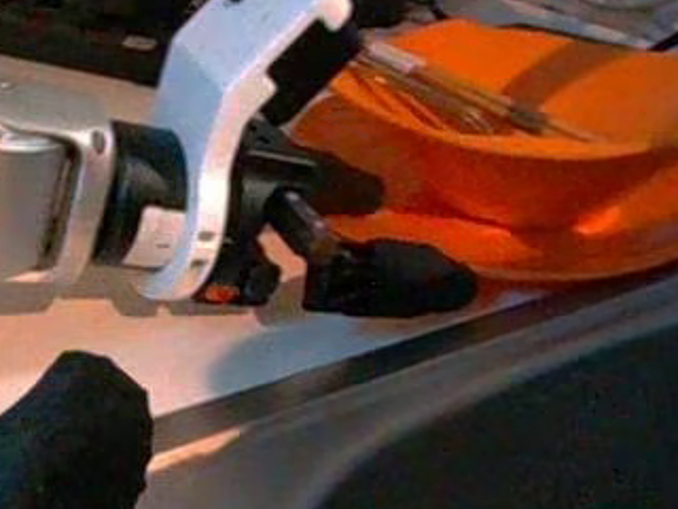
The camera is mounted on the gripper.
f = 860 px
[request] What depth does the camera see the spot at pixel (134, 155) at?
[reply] 26.4 cm
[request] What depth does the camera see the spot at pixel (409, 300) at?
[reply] 29.6 cm
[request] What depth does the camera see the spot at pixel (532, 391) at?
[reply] 30.3 cm
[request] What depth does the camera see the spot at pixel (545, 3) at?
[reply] 63.4 cm
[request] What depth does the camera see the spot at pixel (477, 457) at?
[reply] 29.3 cm
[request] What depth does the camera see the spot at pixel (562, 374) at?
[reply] 31.0 cm
